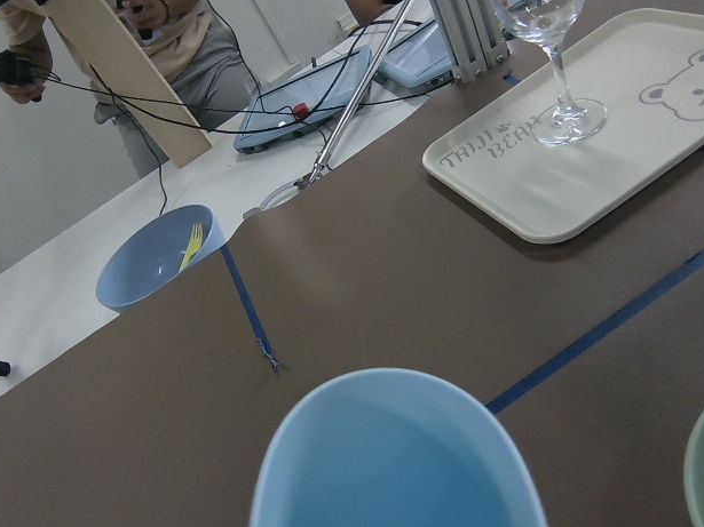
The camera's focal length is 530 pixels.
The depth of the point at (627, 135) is 48 centimeters.
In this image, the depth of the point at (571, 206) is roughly 45 centimeters.
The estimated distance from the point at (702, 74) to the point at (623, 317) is 28 centimeters.
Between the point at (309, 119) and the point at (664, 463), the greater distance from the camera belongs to the point at (309, 119).
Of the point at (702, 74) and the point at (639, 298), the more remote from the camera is the point at (702, 74).
